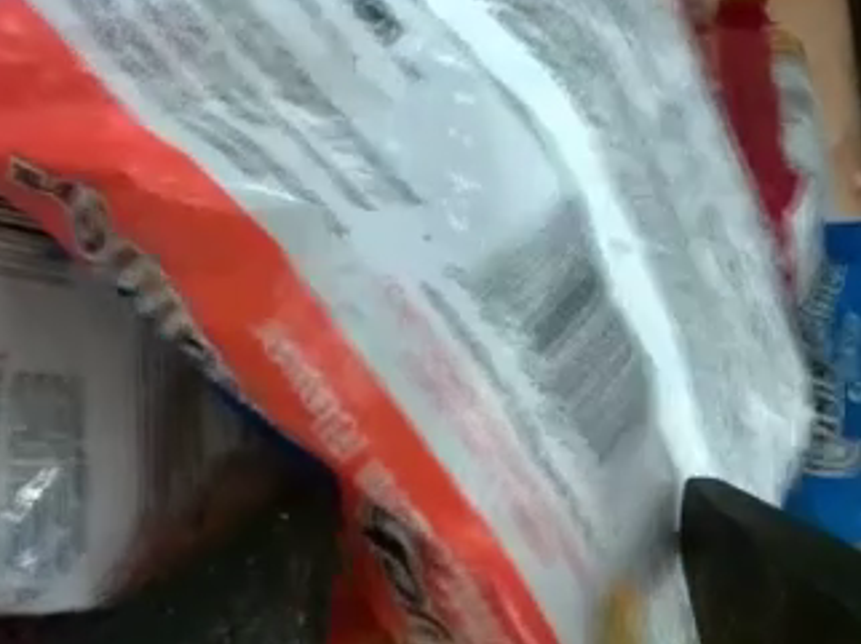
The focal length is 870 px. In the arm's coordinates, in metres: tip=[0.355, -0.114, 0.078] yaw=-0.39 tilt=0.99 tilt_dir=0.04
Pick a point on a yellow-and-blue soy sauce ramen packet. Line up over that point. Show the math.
Yellow-and-blue soy sauce ramen packet: at (859, 493)
Going straight down, the gripper lands at: (504, 510)
Error right in the image ≈ 0.080 m
Error up in the image ≈ -0.005 m
Image right, in the arm's axes = (cos(yaw), sin(yaw)) = (cos(-0.39), sin(-0.39)) = (0.925, -0.380)
Image up, in the arm's axes = (-sin(yaw), cos(yaw)) = (0.380, 0.925)
Move = error right × image right + error up × image up = 0.080 × (0.925, -0.380) + (-0.005) × (0.380, 0.925) = (0.072, -0.035) m
Goal = tip + move = (0.355, -0.114) + (0.072, -0.035) = (0.427, -0.149) m
Distance to move = √(0.072² + (-0.035)²) = 0.080 m
Lined up before the move (within 0.02 m)? 0.080 ≥ 0.02, so no
